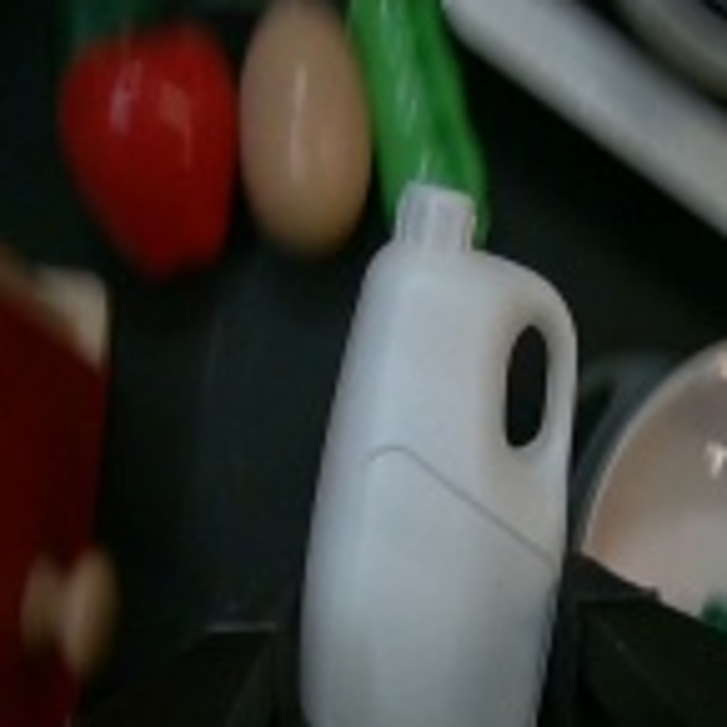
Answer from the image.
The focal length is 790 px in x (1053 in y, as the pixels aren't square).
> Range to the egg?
227 millimetres
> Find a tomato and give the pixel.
152,132
